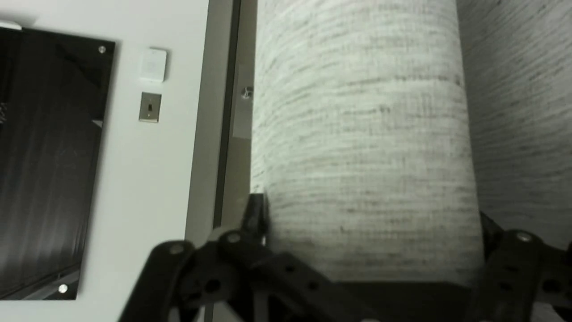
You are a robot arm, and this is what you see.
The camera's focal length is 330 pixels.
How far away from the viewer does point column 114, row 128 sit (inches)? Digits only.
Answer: 50.6
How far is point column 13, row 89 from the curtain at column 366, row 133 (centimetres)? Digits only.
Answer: 154.5
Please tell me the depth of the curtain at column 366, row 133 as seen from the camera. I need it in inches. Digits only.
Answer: 4.8
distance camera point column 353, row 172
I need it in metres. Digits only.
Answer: 0.121
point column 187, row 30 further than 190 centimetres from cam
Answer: no
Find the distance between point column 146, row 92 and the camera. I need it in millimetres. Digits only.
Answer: 1322
